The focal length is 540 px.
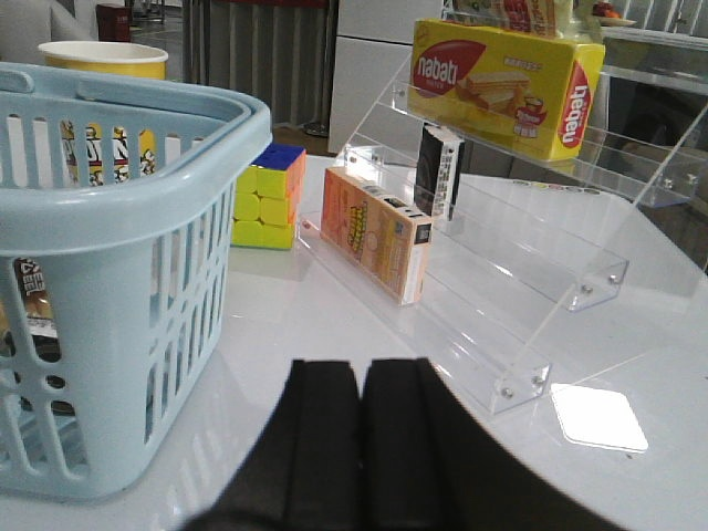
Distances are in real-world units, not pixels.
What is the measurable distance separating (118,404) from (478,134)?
1.238 feet

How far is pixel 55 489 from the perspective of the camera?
11.06 inches

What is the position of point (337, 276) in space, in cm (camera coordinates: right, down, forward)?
(-1.2, 2.3, 54.1)

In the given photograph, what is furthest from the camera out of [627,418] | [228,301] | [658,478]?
[228,301]

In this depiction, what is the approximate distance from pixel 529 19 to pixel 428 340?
0.292 m

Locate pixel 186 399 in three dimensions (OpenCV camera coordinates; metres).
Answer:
(-0.104, 0.093, 0.346)

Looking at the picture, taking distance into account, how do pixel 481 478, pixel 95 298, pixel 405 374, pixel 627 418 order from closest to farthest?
pixel 481 478 → pixel 405 374 → pixel 95 298 → pixel 627 418

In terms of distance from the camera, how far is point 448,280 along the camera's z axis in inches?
21.87

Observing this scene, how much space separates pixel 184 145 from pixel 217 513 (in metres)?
0.343

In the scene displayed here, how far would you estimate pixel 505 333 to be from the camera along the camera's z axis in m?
0.481

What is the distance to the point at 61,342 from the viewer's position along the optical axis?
22.7 centimetres

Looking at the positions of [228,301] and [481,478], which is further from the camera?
[228,301]

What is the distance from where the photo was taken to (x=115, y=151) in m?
0.389

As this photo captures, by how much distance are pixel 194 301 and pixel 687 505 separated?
1.053 ft

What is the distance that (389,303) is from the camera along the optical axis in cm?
50.5

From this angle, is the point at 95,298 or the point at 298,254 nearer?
the point at 95,298

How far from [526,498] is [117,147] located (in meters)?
0.384

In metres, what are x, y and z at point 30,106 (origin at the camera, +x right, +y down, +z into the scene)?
(-0.222, -0.101, 0.381)

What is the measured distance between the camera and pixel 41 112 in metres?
0.382

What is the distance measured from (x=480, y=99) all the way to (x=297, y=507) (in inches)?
18.52

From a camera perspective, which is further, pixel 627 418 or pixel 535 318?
pixel 535 318

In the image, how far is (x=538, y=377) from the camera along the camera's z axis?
399mm

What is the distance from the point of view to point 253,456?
8.1cm
